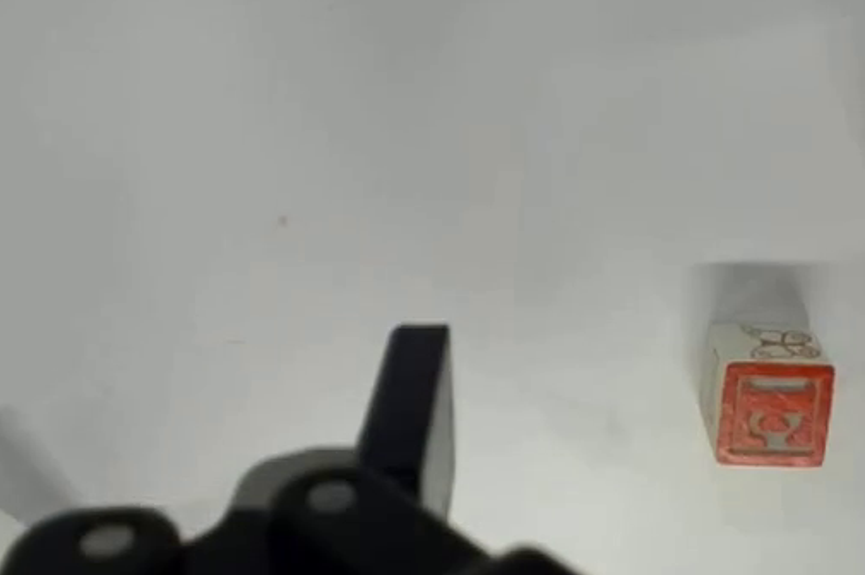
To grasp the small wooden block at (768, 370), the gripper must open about 3.4 cm.
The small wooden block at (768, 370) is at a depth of 33.3 cm.
